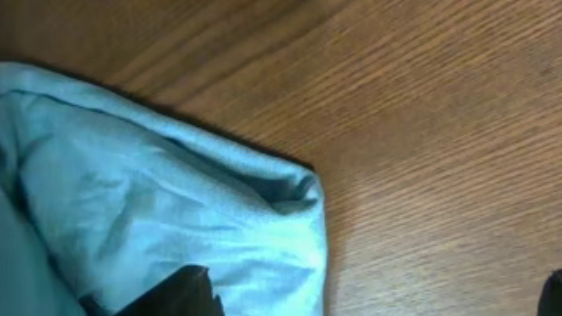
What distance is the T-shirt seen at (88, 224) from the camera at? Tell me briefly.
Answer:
Depth: 30.7 centimeters.
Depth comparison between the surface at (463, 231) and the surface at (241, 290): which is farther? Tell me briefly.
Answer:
The surface at (241, 290), I'd say.
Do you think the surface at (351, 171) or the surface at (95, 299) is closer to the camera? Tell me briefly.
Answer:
The closer one is the surface at (351, 171).
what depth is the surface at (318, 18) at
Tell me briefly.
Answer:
Around 20.7 centimeters.
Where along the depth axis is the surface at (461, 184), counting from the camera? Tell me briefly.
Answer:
21.2 centimeters.
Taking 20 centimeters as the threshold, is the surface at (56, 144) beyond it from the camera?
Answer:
Yes.
